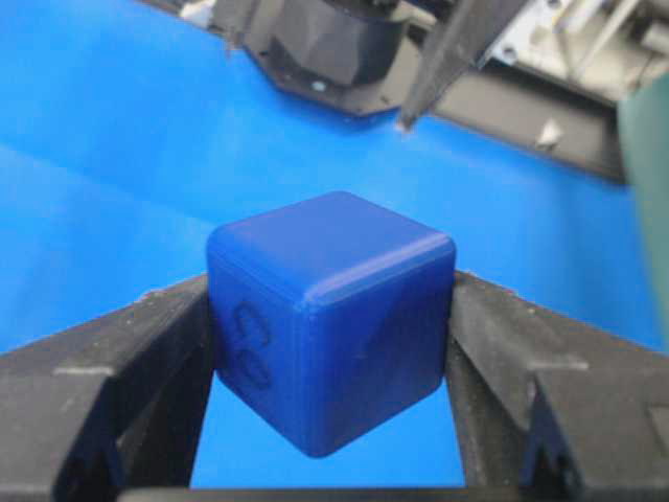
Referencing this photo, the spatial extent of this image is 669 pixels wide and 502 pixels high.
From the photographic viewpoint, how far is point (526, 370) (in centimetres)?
9.4

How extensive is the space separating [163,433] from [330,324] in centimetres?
3.5

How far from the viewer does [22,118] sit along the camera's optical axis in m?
0.527

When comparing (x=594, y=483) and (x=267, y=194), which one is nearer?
(x=594, y=483)

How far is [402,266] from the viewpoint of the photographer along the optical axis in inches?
5.19

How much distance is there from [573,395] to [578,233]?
623 mm

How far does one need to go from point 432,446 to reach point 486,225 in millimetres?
235

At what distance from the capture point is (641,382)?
0.085 m

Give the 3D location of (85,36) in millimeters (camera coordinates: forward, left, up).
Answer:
(601, 217, 198)

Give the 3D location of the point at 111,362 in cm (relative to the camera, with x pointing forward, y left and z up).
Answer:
(9.3, 3.0, -1.4)

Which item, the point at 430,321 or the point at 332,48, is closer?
the point at 430,321

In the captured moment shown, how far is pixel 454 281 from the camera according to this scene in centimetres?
13.7

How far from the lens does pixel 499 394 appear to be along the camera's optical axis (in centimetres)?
10.6

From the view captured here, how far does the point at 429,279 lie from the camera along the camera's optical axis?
137 millimetres

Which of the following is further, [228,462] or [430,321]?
[228,462]

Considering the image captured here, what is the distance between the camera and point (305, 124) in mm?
635

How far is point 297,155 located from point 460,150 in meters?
0.178

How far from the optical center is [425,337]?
0.144 m

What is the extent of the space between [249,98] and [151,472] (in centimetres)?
54.9

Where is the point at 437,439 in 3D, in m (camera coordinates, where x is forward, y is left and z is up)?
(0.489, -0.078, -0.130)

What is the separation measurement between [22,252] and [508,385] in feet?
1.419

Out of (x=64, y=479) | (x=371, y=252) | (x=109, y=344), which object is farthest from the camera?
(x=371, y=252)

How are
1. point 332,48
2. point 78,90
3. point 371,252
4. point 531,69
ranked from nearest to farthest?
point 371,252
point 78,90
point 332,48
point 531,69
